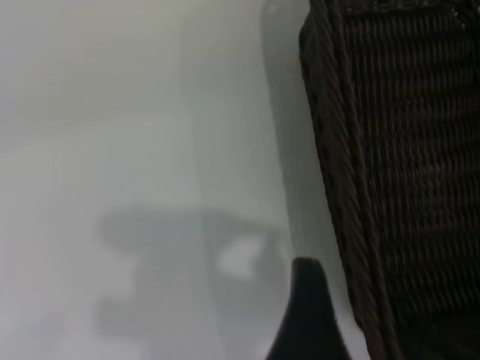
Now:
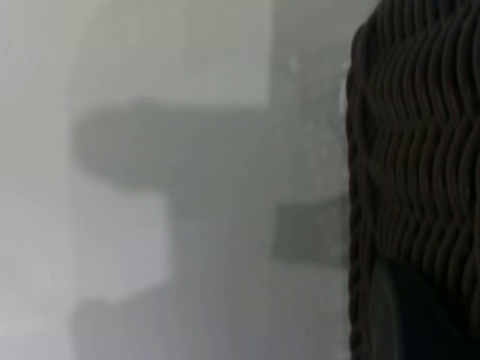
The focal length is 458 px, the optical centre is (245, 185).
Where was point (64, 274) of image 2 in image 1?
[166, 114]
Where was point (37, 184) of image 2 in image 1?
[158, 67]
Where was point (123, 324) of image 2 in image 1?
[192, 145]
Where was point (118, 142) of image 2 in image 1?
[200, 52]
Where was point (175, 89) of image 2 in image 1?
[232, 30]
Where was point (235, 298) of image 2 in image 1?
[252, 142]
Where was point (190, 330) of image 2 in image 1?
[226, 154]
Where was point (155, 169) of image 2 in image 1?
[218, 68]
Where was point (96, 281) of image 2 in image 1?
[181, 121]
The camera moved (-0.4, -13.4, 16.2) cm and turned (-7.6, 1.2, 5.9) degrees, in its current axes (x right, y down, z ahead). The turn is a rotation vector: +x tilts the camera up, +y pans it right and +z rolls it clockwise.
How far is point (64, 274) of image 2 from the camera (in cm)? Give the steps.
Match in image 1: (166, 114)
Lens distortion: small
Without the rotation = (166, 114) rotated by (7.6, -1.2, -5.9) degrees = (143, 59)
Shift in y = 59 - 274 = -215 px
Pixels from centre = 59 - 185 = -126 px
Depth = (focal length * move down - pixels from centre * move ahead) / shift = (458 * (-13.4) - (-126) * 16.2) / (-215) = (-6137.2 - (-2041.2)) / (-215) = -4096 / (-215) = 19.1 cm
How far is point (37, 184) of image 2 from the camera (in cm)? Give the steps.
Match in image 1: (158, 67)
Lens distortion: small
Without the rotation = (158, 67) rotated by (7.6, -1.2, -5.9) degrees = (129, 10)
Shift in y = 10 - 184 = -174 px
Pixels from centre = 10 - 185 = -175 px
Depth = (focal length * move down - pixels from centre * move ahead) / shift = (458 * (-13.4) - (-175) * 16.2) / (-174) = (-6137.2 - (-2835)) / (-174) = -3302.2 / (-174) = 19.0 cm
